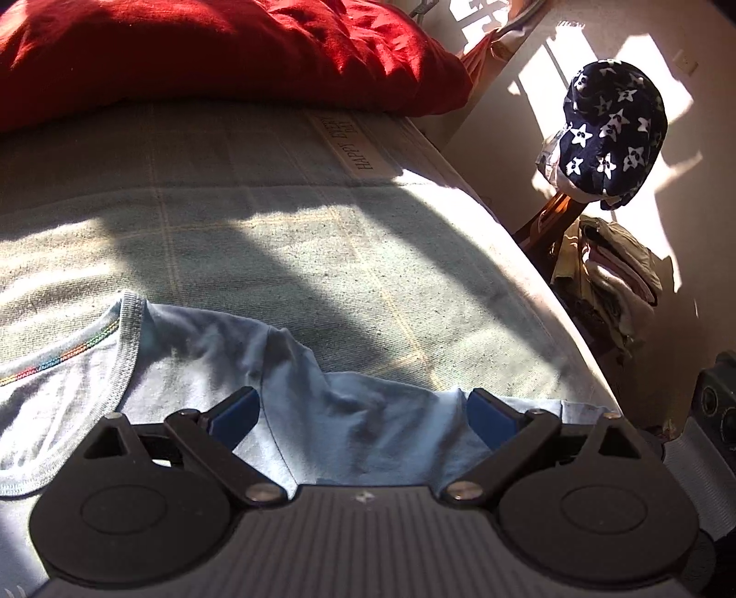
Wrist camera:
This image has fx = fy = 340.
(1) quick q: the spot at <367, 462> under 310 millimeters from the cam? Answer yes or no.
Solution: yes
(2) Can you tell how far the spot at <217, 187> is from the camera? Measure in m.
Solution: 0.265
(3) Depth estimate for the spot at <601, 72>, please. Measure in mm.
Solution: 506
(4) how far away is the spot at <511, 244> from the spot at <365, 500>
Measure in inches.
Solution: 19.4
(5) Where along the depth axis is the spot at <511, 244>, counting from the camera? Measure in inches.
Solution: 18.7
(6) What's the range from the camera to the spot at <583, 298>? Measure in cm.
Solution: 71.7
